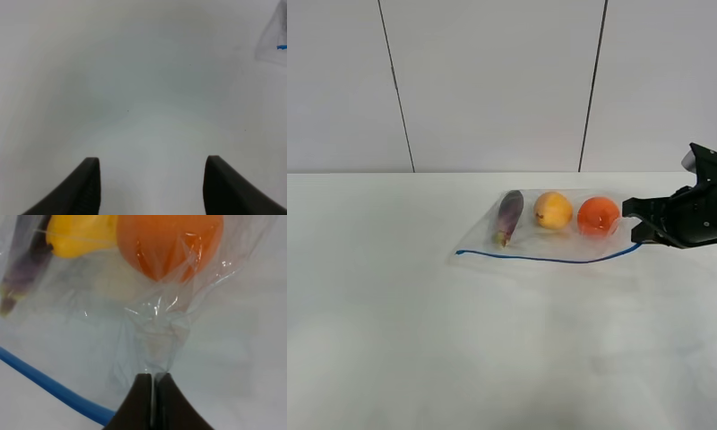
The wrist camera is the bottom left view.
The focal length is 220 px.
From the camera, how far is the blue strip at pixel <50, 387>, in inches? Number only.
10.6
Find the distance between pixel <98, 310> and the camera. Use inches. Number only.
10.8
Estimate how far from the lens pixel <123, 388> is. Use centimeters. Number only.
23.9
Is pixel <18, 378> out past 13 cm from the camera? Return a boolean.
true
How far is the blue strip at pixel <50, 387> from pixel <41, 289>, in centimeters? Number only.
12.9
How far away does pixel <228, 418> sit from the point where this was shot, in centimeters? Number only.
20.7
